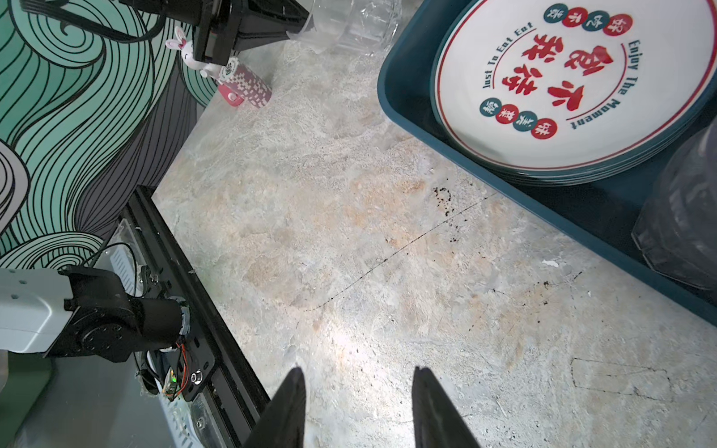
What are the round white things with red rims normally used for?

Serving food

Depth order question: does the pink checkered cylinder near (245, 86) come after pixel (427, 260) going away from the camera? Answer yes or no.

Yes

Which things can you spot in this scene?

Plates, a blue bin, a clear cup, robot arm parts, wires, a marbled tabletop

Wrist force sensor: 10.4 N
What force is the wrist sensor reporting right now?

10.4 N

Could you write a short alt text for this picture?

A robot's wrist view of a marbled tabletop with a bin of plates in one corner and a robot arm at the other side.

